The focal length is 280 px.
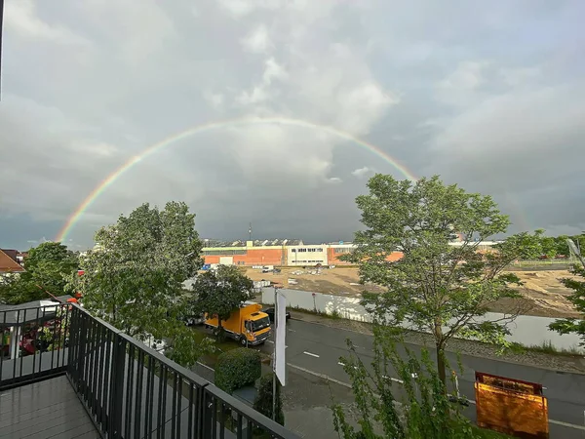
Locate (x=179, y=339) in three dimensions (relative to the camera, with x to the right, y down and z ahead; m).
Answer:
(-2.22, 2.37, 5.43)

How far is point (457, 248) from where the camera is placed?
406 inches

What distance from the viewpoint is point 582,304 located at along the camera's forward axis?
8.01m

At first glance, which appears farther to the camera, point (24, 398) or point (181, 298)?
point (181, 298)

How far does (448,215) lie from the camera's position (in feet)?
32.2

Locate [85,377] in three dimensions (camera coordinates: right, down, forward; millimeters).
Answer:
(-2225, 1691, 2961)

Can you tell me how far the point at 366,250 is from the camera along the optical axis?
11281 millimetres

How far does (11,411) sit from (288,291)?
20.3 m

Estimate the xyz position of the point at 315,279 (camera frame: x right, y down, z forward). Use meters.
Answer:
(3.90, 10.20, 46.91)

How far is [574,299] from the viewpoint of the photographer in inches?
333

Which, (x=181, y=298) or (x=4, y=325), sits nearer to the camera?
(x=4, y=325)

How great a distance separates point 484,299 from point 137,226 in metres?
17.5

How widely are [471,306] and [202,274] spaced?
12.6 metres

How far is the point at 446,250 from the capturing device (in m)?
9.61

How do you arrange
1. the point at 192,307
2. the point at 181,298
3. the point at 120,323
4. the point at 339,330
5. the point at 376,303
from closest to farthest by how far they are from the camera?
the point at 120,323 → the point at 181,298 → the point at 376,303 → the point at 192,307 → the point at 339,330

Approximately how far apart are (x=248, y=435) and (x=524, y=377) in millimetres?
13907

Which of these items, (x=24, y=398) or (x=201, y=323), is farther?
(x=201, y=323)

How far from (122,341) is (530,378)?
14.1 metres

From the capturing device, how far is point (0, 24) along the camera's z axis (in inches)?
55.2

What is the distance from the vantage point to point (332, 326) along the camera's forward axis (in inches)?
698

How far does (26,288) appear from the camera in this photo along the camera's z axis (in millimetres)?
13445

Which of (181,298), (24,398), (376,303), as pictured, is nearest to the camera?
(24,398)

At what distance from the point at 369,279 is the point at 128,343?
10.2 metres
